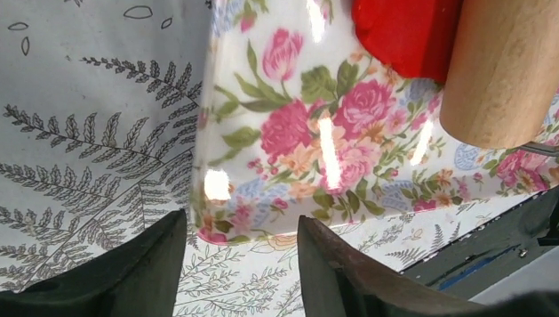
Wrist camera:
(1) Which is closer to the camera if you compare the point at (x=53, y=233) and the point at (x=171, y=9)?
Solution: point at (x=171, y=9)
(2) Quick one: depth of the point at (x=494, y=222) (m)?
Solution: 0.33
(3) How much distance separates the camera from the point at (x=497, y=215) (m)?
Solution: 0.32
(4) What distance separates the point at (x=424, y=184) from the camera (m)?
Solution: 0.24
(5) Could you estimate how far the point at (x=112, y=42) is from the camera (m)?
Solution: 0.12
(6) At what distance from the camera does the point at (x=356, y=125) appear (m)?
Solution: 0.19
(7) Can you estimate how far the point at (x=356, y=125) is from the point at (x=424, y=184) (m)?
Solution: 0.08
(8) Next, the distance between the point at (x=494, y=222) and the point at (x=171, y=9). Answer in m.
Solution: 0.31
